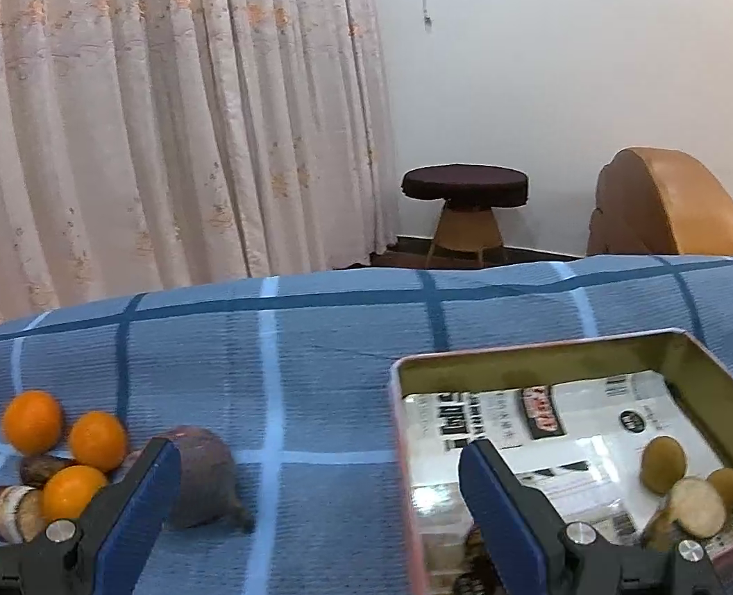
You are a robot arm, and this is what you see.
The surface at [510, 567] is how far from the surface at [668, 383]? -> 24.4 centimetres.
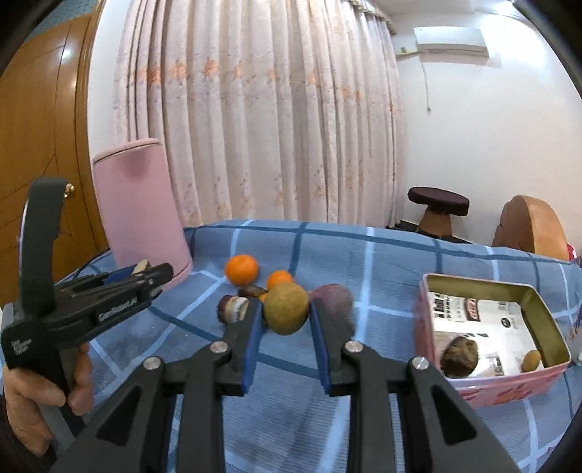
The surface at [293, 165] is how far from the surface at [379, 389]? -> 130.6 centimetres.
